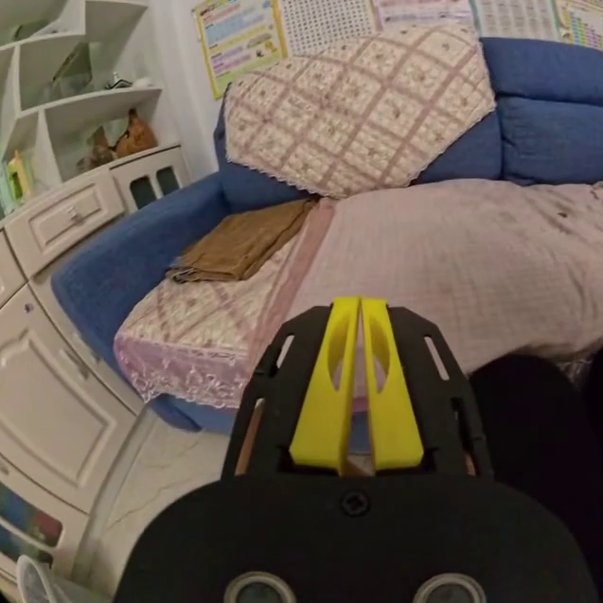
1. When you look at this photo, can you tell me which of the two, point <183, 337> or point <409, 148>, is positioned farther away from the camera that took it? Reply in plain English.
Point <409, 148>, I'd say.
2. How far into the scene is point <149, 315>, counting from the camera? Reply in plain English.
Approximately 78.4 cm.
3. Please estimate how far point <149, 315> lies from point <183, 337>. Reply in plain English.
Looks like 23.0 cm.
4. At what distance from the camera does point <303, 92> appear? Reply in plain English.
I'd say 94.7 cm.
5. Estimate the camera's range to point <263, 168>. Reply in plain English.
About 110.6 cm from the camera.
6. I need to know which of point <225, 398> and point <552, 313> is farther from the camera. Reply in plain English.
Point <225, 398> is deeper.
